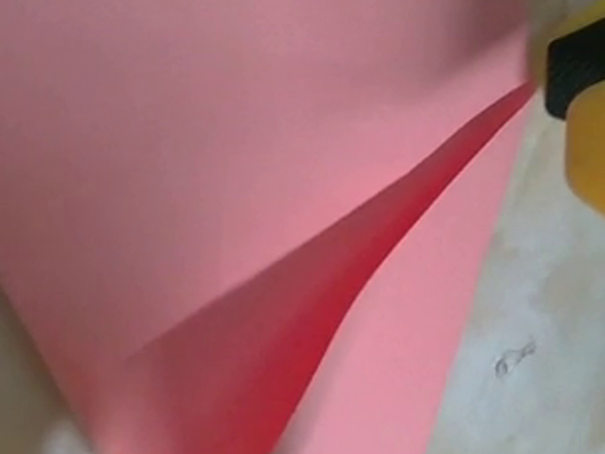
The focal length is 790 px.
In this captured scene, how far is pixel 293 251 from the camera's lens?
0.394ft

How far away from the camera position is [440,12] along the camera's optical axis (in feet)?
0.429

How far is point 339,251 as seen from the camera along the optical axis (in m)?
0.126

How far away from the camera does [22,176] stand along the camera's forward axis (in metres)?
0.090

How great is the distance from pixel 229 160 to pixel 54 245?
0.090 feet

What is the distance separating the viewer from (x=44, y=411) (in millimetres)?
98

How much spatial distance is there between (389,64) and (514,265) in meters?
0.057

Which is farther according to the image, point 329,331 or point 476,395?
point 476,395

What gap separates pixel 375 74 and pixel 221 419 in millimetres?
58

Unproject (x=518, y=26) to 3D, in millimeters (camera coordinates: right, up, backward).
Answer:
(39, 36, -145)

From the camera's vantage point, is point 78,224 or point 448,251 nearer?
point 78,224

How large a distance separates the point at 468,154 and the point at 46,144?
0.079m

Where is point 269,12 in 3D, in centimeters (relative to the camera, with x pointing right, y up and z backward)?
(-0.5, 2.9, -10.8)

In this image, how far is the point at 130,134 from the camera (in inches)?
3.86

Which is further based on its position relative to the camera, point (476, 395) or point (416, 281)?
point (476, 395)

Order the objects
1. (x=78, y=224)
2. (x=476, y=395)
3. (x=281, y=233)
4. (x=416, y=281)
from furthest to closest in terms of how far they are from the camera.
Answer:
(x=476, y=395), (x=416, y=281), (x=281, y=233), (x=78, y=224)

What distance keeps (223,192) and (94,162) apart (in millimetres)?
20

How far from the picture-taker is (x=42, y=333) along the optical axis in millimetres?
95

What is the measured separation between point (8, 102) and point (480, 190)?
0.295ft

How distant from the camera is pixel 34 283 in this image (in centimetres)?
9.3

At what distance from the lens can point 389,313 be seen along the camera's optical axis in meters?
0.138

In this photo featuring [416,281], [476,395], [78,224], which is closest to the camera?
[78,224]

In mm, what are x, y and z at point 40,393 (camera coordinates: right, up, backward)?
(-33, -21, -97)
